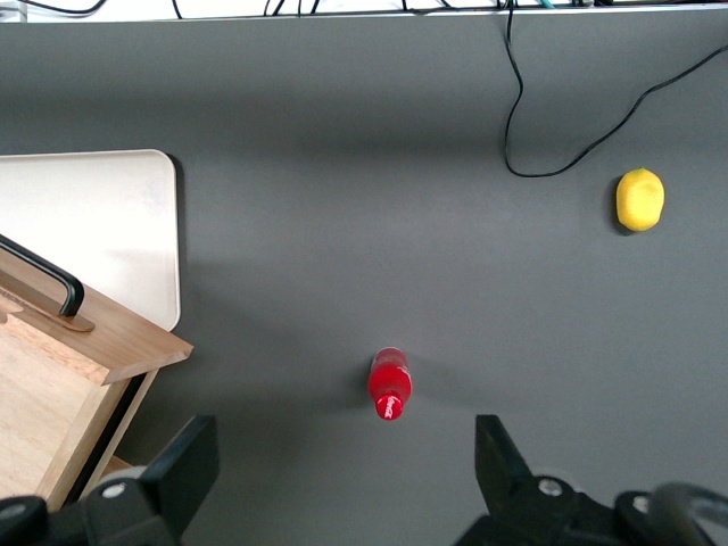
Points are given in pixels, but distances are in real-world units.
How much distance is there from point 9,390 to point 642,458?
2.562 ft

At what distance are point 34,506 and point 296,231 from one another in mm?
545

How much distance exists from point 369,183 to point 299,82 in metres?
0.175

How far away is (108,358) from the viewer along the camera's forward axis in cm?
34.9

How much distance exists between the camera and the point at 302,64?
2.034 ft

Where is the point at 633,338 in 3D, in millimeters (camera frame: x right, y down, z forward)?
(370, 92, 612)

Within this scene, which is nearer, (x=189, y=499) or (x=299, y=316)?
(x=189, y=499)

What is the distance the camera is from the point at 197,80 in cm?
62.6

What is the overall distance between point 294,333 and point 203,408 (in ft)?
0.576

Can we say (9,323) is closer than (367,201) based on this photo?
Yes

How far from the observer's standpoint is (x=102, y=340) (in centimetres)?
37.5

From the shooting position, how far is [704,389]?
0.610 metres

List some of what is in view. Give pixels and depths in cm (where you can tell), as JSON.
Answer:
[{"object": "black cable", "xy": [596, 143]}, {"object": "white tray", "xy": [104, 226], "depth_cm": 63.7}, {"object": "red bottle", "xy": [389, 385], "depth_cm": 47.2}, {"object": "yellow lemon", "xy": [639, 199], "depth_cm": 56.8}]

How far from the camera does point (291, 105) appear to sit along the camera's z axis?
0.622 m

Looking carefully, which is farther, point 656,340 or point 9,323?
point 656,340

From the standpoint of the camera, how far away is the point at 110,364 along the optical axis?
34.3 centimetres

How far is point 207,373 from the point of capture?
2.089ft

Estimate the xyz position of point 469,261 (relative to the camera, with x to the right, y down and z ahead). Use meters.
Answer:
(0.140, -0.017, 0.618)
